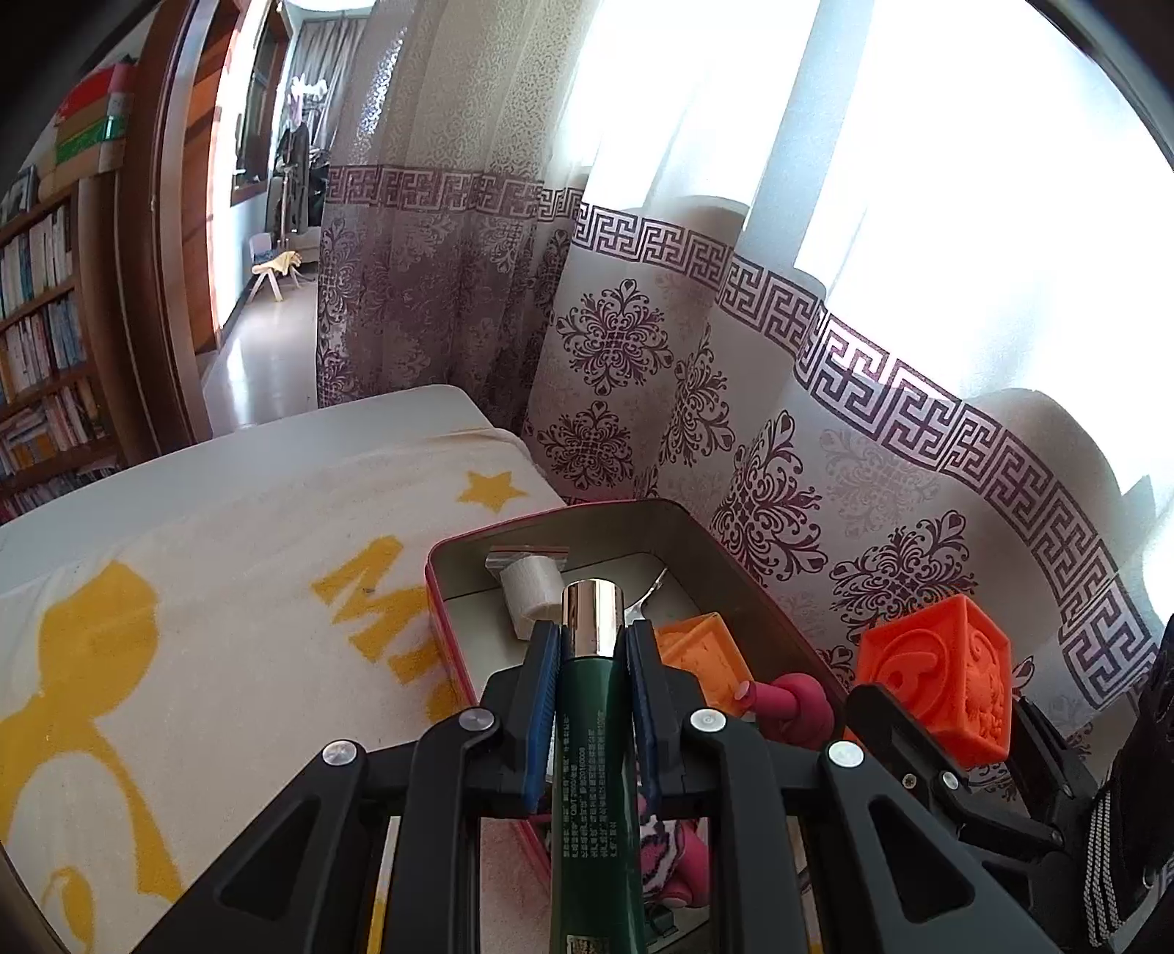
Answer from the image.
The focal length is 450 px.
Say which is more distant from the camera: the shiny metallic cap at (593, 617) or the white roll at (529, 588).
white roll

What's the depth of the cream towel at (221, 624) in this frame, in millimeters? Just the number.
215

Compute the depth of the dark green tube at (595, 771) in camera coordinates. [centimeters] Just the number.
8.7

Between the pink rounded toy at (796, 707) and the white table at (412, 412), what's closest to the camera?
pink rounded toy

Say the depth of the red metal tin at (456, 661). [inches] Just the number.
7.5

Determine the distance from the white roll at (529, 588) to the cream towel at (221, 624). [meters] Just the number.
0.214

